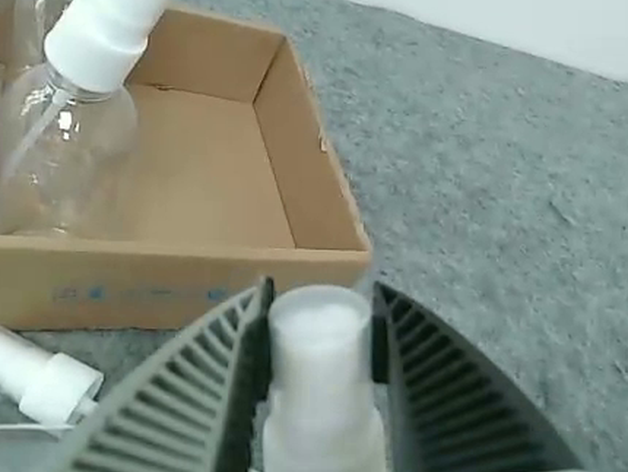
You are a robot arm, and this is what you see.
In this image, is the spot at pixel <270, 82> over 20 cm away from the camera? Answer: yes
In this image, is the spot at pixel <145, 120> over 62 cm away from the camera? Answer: no
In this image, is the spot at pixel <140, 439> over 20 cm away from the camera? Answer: no
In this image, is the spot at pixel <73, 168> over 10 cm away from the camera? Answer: yes
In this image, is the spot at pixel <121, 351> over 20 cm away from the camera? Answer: yes
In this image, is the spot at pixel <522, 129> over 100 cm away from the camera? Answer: no
